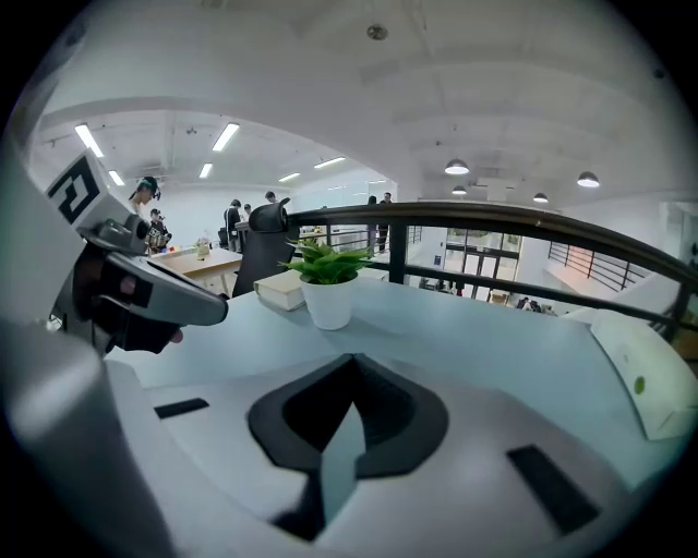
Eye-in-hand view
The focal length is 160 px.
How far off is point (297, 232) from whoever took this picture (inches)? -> 26.1 inches
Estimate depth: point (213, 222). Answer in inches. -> 187.5 inches
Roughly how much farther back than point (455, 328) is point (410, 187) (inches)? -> 189.7 inches
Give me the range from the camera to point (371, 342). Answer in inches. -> 10.3 inches
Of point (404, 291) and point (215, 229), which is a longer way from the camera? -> point (215, 229)
